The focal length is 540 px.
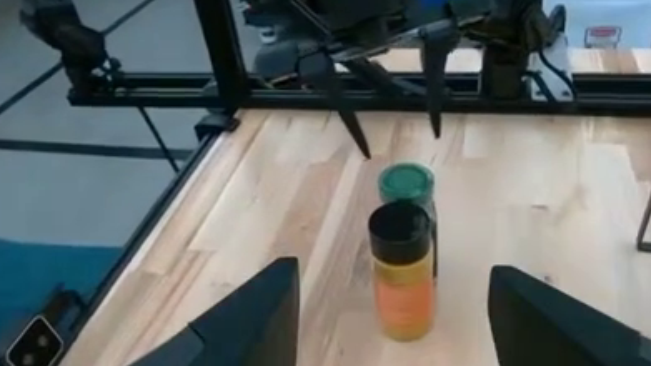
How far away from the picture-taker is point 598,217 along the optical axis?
1.679ft

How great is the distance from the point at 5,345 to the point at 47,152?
6.992 feet

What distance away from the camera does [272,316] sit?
7.9 centimetres

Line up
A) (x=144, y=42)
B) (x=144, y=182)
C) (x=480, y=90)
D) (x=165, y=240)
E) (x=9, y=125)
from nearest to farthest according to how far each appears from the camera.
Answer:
(x=165, y=240) → (x=480, y=90) → (x=144, y=182) → (x=9, y=125) → (x=144, y=42)

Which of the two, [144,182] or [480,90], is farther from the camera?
[144,182]

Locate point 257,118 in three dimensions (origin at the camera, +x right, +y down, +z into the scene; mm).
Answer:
(-94, -88, 751)

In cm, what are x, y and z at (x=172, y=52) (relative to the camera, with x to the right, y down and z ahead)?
(-83.4, -71.2, 298.8)

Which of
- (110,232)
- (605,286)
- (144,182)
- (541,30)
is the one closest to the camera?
(605,286)

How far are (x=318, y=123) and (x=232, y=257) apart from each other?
0.811ft

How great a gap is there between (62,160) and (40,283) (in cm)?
172.5

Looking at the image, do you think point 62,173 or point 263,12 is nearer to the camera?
point 263,12

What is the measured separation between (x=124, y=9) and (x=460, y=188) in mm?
3587

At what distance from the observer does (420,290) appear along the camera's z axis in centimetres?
40.2

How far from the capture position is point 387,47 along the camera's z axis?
0.40 m

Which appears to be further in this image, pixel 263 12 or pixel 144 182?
pixel 144 182

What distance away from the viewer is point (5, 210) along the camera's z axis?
6.664 ft

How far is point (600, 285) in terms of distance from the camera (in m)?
0.45

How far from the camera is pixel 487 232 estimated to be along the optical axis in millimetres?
519

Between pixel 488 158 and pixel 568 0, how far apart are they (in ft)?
3.95

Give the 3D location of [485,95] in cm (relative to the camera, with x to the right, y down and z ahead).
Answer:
(20.3, -11.0, 67.6)

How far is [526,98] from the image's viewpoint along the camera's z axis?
0.66 m

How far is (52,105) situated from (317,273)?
101.68 inches

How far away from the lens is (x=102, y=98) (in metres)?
0.83
